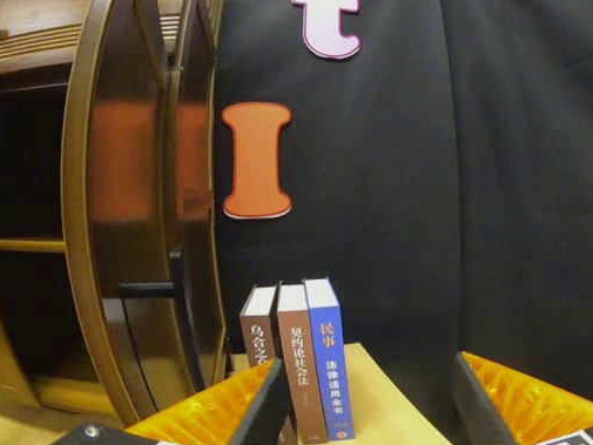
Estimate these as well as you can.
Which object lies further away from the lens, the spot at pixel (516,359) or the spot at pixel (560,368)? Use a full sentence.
Comparing how far the spot at pixel (516,359) and the spot at pixel (560,368) are from the camera, the farther is the spot at pixel (516,359).
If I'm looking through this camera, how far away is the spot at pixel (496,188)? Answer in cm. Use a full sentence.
In this image, the depth of the spot at pixel (496,188) is roughly 84.5 centimetres.
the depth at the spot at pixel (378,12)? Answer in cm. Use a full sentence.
Seen from the camera, the spot at pixel (378,12) lies at a depth of 92.2 centimetres.
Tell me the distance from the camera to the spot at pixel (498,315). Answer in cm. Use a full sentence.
Along the camera's viewing axis, the spot at pixel (498,315) is 82.3 centimetres out.
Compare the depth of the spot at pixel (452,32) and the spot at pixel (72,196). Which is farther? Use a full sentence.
Checking the spot at pixel (452,32) against the spot at pixel (72,196), the farther from the camera turns out to be the spot at pixel (452,32).
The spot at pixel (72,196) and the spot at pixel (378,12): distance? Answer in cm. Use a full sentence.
In the real scene, the spot at pixel (72,196) and the spot at pixel (378,12) are separated by 109.6 centimetres, point to point.
